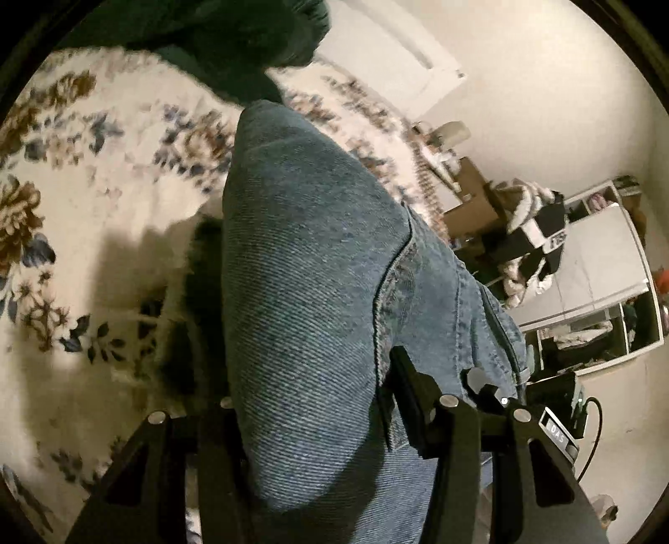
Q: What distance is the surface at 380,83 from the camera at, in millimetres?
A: 983 millimetres
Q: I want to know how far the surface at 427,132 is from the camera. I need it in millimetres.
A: 1306 millimetres
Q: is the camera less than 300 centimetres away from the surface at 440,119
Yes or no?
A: yes
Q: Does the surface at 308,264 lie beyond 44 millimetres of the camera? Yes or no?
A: yes
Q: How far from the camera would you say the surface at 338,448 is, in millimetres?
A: 72 millimetres
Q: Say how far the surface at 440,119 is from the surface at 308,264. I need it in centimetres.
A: 169.5 centimetres
